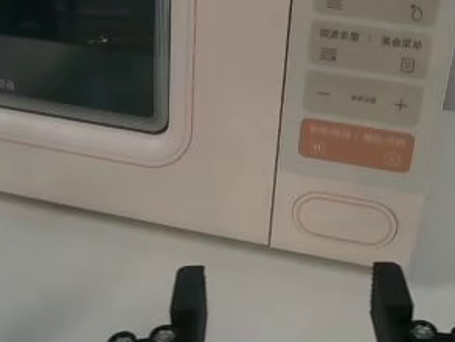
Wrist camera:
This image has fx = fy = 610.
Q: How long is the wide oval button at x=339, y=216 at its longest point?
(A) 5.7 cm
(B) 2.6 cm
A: A
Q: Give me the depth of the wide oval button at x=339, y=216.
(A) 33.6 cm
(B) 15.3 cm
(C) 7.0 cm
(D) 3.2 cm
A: A
